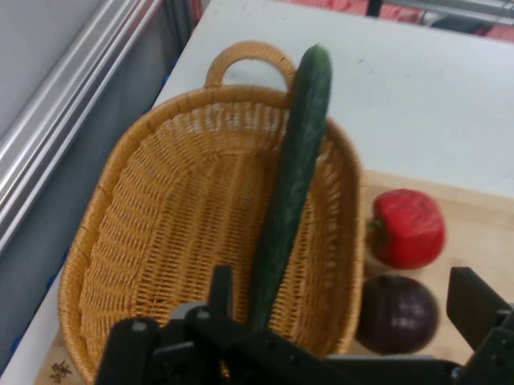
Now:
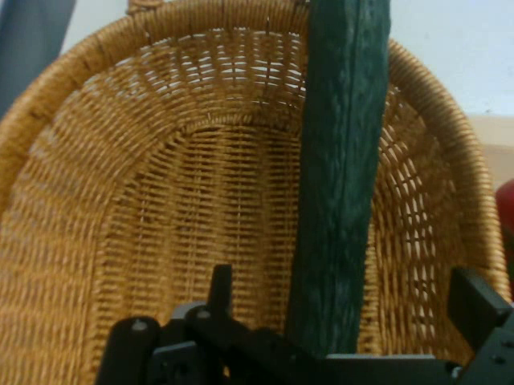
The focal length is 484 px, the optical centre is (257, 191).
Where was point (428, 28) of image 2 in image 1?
[370, 111]
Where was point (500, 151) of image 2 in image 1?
[398, 177]
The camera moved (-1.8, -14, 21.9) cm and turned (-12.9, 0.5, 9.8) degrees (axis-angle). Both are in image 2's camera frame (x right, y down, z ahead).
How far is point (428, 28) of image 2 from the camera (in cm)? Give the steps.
Same point in image 1: (370, 111)
Lens distortion: small
Without the rotation = (370, 111) rotated by (12.9, -0.5, -9.8) degrees = (347, -26)
Shift in x = 347 - 428 = -81 px
Pixels from centre = 347 - 257 = 90 px
Depth = (focal length × move right - pixels from centre × move ahead) / shift = (484 × (-1.8) - 90 × 21.9) / (-81) = (-871.2 - 1971) / (-81) = -2842.2 / (-81) = 35.1 cm
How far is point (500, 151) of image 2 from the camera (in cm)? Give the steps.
Same point in image 1: (398, 177)
Lens distortion: small
Without the rotation = (398, 177) rotated by (12.9, -0.5, -9.8) degrees = (385, 41)
Shift in x = 385 - 500 = -115 px
Pixels from centre = 385 - 257 = 128 px
Depth = (focal length × move right - pixels from centre × move ahead) / shift = (484 × (-1.8) - 128 × 21.9) / (-115) = (-871.2 - 2803.2) / (-115) = -3674.4 / (-115) = 32.0 cm
